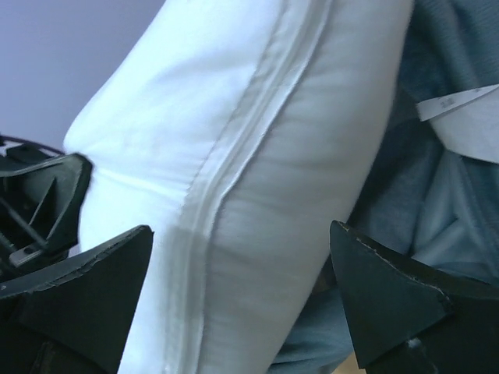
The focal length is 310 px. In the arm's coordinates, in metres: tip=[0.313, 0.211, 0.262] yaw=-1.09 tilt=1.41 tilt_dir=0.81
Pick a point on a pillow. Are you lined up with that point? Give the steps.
Pillow: pixel (277, 89)
Going straight down, the gripper lands at: (240, 229)
Gap right in the picture ≈ 0.035 m
Gap up in the picture ≈ 0.058 m
Picture right, in the arm's axes = (cos(yaw), sin(yaw)) = (cos(-1.09), sin(-1.09)) = (0.462, -0.887)
Picture up, in the arm's axes = (-sin(yaw), cos(yaw)) = (0.887, 0.462)
Move = gap right * picture right + gap up * picture up = 0.035 * (0.462, -0.887) + 0.058 * (0.887, 0.462) = (0.068, -0.004) m
Goal = tip + move = (0.313, 0.211) + (0.068, -0.004) = (0.381, 0.207) m
Distance to move = sqrt(0.068^2 + (-0.004)^2) = 0.068 m
Lined up (within 0.02 m)? 0.068 >= 0.02, so no
